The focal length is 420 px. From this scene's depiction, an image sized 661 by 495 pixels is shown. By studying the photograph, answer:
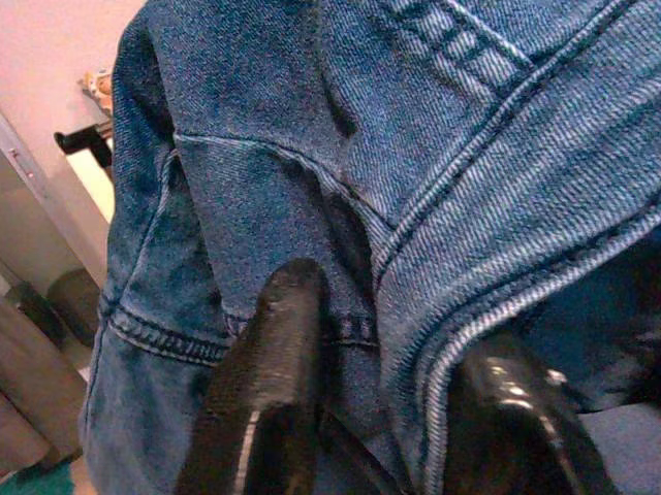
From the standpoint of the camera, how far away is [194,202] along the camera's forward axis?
115 mm

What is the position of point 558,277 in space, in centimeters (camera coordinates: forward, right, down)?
(6.7, 3.6, 0.5)

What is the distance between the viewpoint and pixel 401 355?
72 mm

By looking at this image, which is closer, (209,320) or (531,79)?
(531,79)

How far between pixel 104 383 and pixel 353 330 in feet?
0.327

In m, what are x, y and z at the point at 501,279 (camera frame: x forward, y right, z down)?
(0.068, 0.027, 0.005)

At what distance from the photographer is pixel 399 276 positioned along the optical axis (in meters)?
0.078

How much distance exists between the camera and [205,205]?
113mm

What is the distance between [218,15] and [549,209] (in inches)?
3.36

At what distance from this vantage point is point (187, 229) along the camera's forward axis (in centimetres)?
12.9

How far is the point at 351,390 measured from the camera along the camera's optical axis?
102mm

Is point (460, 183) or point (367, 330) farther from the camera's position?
point (367, 330)

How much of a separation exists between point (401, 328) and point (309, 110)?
0.056m

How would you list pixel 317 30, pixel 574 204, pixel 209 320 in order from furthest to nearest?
pixel 209 320
pixel 317 30
pixel 574 204

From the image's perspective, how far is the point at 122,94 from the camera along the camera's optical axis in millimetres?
116

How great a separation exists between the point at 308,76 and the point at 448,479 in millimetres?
86

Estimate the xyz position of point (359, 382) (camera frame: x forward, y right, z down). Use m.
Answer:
(0.102, 0.006, 0.033)

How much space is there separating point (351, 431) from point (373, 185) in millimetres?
61

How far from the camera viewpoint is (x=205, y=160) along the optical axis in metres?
0.108

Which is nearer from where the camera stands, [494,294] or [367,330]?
[494,294]

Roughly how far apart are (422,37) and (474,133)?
2.2 cm

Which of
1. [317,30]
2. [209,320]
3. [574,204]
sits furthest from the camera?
[209,320]

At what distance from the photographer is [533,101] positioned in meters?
0.071
